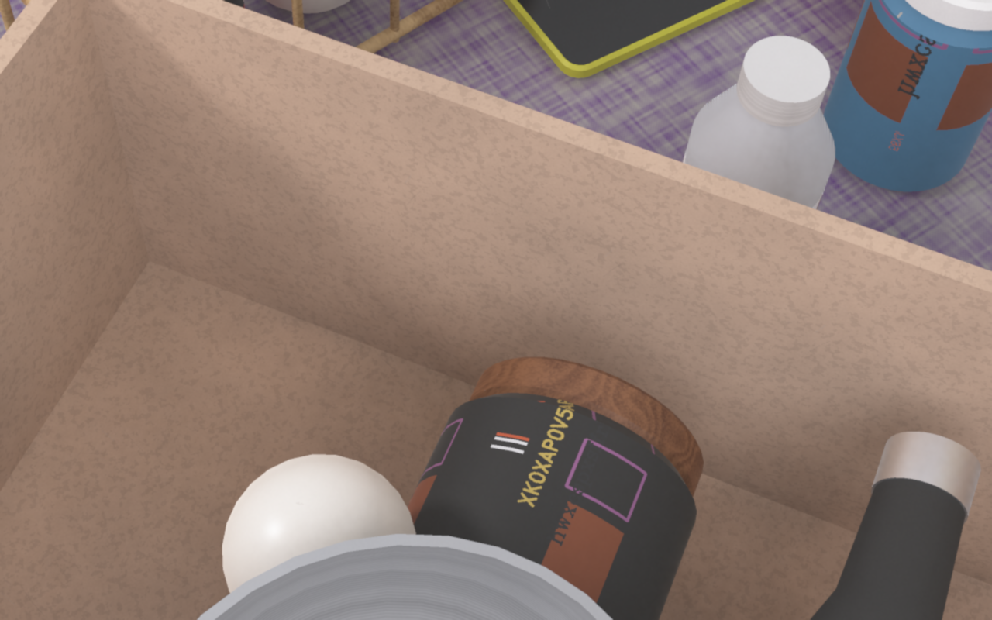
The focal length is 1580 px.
What is the distance between the spot at pixel (865,501) and the jar at (568,480), measured point to point? No need to be exact. Answer: 15 centimeters
Can you tell how far the spot at pixel (401,484) is from the camera? No need to be exact. Answer: 60 centimeters
What's the distance from my viewpoint to the spot at pixel (204,582)? No need to be exact. Answer: 57 centimeters
